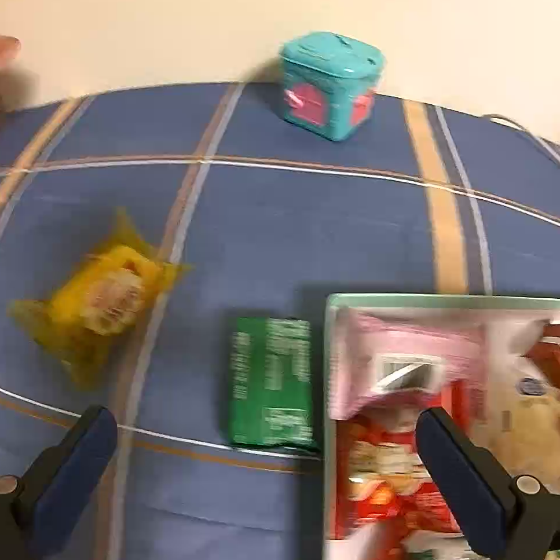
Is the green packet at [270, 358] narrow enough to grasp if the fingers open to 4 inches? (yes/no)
yes
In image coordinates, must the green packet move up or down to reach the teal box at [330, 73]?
up
